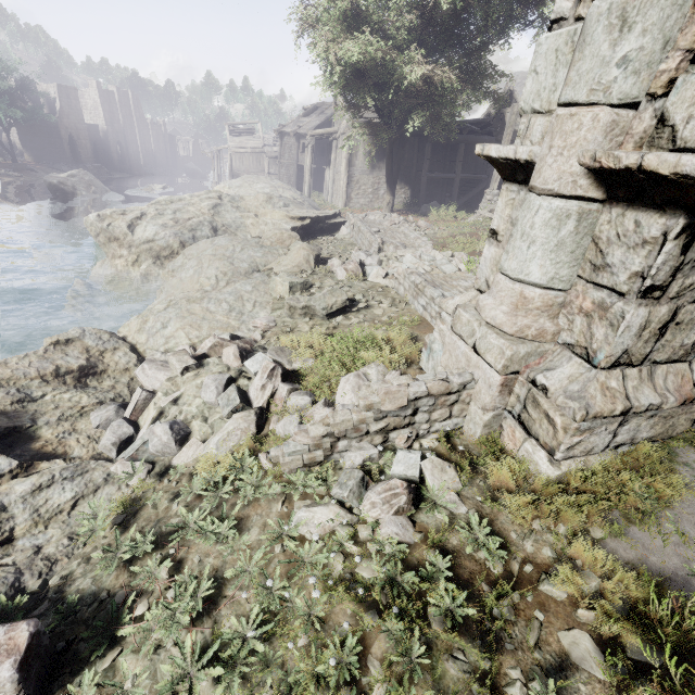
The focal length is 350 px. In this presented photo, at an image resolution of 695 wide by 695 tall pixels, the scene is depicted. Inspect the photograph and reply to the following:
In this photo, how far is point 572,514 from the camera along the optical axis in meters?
2.75

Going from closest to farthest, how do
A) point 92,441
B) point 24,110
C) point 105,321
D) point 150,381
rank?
1. point 92,441
2. point 150,381
3. point 105,321
4. point 24,110

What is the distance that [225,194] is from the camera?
16359 millimetres

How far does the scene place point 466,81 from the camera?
1542 centimetres

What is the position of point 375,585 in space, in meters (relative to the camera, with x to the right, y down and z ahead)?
(0.21, 1.78, 2.59)

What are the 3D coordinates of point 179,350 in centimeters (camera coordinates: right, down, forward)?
(-289, 5, 598)

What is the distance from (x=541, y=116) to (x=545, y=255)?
1.42 meters

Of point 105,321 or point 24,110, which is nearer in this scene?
point 105,321

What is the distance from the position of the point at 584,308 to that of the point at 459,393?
135cm

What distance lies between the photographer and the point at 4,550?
11.9 feet

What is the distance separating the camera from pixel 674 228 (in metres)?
2.33

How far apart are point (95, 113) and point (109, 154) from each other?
5.89 metres

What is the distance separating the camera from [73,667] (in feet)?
8.48

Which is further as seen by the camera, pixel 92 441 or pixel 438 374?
pixel 92 441

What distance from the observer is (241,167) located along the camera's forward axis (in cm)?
5016

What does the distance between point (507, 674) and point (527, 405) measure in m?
2.00

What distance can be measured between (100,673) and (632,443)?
15.4 feet

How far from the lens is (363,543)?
292 centimetres

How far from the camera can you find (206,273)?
31.5 ft

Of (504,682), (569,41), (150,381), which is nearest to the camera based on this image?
(504,682)

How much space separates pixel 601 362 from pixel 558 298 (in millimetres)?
641

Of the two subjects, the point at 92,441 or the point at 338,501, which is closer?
the point at 338,501

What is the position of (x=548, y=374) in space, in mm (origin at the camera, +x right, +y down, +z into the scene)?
(1817, 240, 3135)
